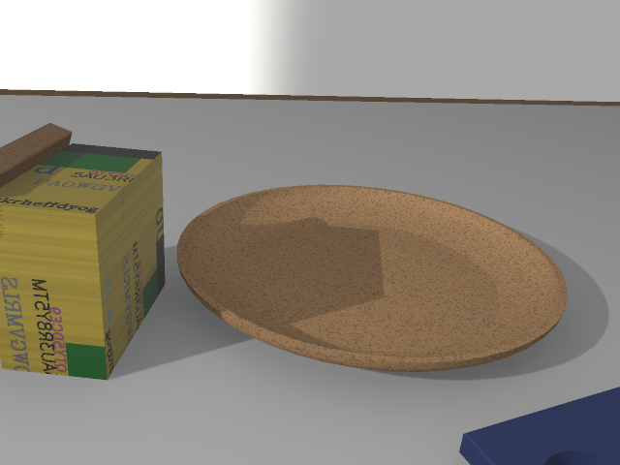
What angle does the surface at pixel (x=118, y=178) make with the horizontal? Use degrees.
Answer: 0 deg
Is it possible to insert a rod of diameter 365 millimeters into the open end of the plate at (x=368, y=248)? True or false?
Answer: false
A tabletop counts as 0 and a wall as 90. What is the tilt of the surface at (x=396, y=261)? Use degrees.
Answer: 0 deg
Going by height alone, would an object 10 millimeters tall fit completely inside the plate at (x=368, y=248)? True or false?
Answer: true
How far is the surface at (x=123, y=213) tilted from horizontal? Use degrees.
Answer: 90 deg
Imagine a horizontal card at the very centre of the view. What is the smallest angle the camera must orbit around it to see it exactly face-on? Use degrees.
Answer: 66 deg
